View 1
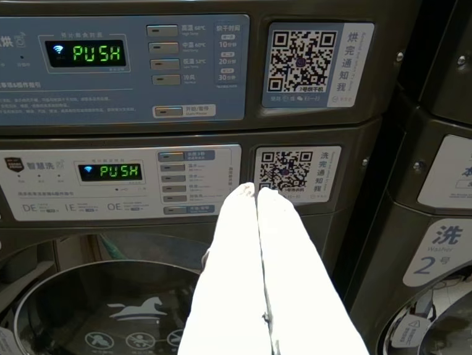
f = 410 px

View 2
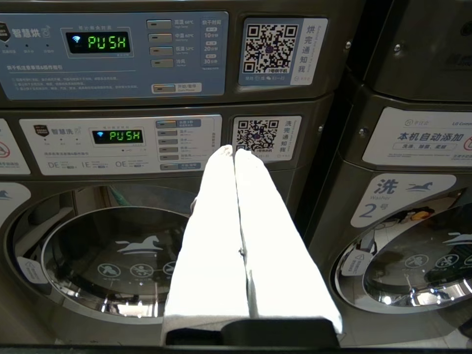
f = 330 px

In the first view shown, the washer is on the left.
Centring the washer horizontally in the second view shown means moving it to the right.
